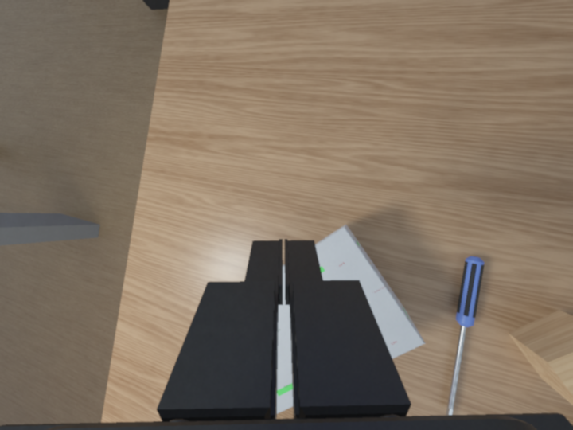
<question>Report the depth value at the screwdriver seen at <465, 316>.</question>
<answer>about 0.194 meters</answer>
<question>I'm checking: the point at <526, 61> further than 0.1 meters from the camera? (yes/no)</question>
<answer>yes</answer>
<question>depth of the point at <320, 132></question>
<answer>about 0.240 meters</answer>
